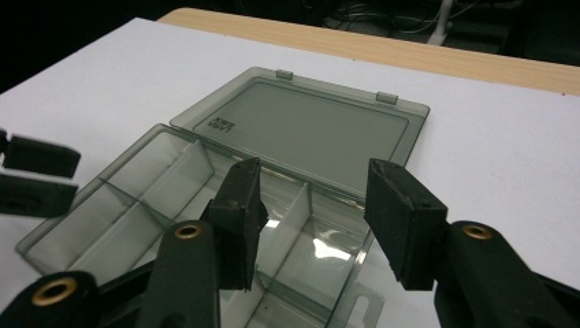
By my estimate, the point at [535, 103] is 27 cm from the camera.
The estimated depth of the point at [101, 263] from the camera is 19 cm.
The lid at pixel [308, 129] and the point at [535, 103] are 21 cm apart.
